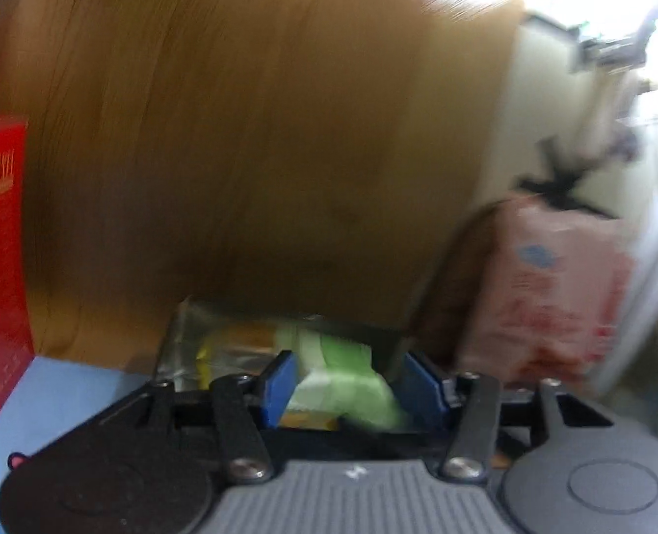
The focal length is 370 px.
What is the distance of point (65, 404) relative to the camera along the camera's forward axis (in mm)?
207

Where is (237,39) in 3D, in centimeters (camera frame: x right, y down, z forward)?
(-6.3, -14.9, 20.2)

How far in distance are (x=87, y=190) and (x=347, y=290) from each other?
0.777 feet

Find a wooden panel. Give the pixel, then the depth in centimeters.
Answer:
(249, 133), 23.5 centimeters

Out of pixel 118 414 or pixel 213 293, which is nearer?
pixel 118 414

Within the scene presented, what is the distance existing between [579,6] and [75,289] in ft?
1.826

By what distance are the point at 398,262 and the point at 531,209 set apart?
0.132m

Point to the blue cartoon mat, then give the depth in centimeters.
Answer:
(77, 388), 22.5 centimeters

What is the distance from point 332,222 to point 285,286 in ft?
0.229

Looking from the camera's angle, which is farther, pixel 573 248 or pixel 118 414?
pixel 573 248

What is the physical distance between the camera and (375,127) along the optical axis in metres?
0.246

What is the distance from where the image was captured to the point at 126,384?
252 millimetres

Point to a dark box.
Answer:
(229, 329)

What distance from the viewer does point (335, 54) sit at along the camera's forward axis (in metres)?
0.217

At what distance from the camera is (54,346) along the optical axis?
24.9 cm

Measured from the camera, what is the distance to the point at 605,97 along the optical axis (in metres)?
0.282

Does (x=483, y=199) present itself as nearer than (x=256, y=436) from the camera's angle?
No

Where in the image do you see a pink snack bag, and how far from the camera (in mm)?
(558, 290), 291 mm

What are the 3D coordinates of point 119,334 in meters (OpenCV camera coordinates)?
(-0.188, 0.059, 0.284)

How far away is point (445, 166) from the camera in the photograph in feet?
0.886

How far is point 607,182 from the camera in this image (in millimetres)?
352
